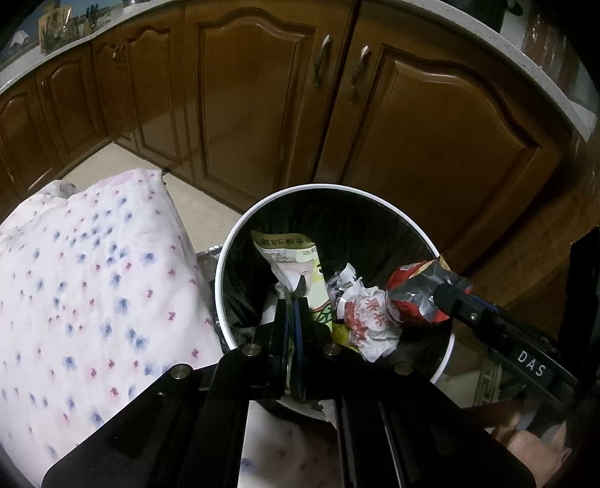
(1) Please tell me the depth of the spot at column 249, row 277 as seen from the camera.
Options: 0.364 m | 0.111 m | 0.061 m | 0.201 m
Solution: 0.201 m
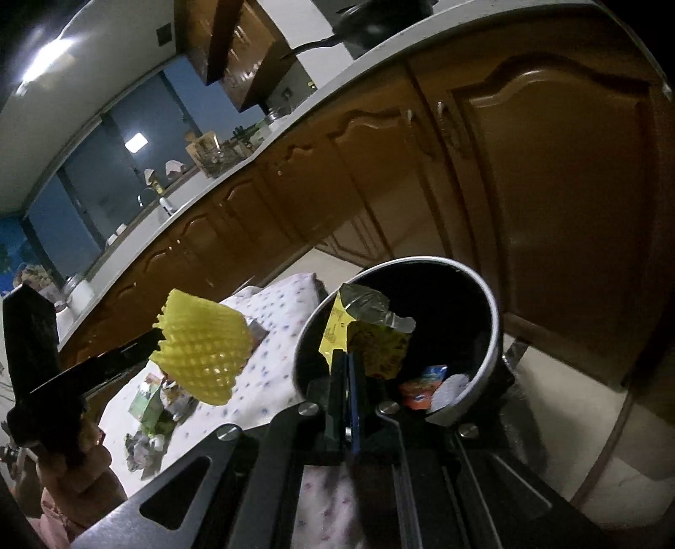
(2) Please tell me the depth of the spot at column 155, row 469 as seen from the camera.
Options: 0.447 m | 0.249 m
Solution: 0.249 m
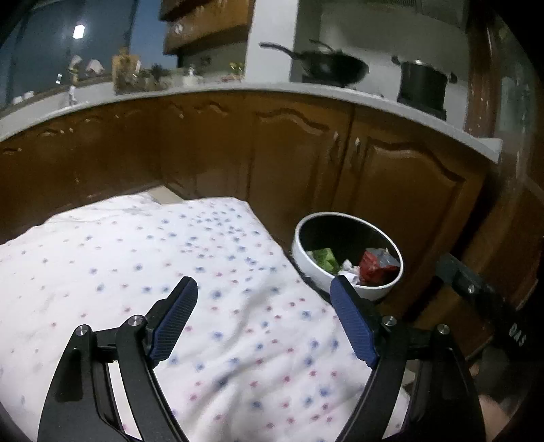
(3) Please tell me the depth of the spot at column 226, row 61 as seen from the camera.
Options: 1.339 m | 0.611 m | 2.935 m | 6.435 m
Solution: 1.339 m
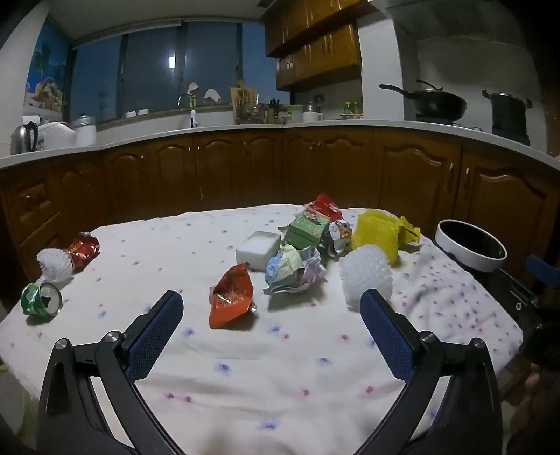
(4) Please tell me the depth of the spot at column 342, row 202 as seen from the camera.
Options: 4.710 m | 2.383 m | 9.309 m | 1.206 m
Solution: 1.206 m
